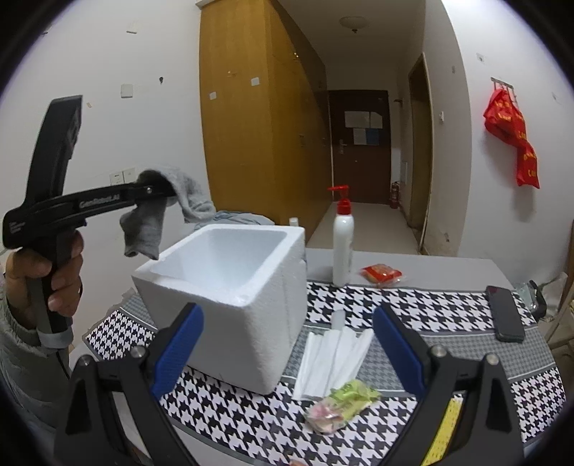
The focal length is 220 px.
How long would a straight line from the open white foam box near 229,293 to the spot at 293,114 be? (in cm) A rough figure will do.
roughly 190cm

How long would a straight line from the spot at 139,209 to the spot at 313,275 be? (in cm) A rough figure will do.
roughly 38cm

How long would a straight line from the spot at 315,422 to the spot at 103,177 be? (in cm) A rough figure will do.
roughly 128cm

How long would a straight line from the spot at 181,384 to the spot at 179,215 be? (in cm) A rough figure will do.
roughly 135cm

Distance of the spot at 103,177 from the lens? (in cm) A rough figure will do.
Maybe 80cm.

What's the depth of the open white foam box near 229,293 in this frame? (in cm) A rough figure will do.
It's 18cm away.

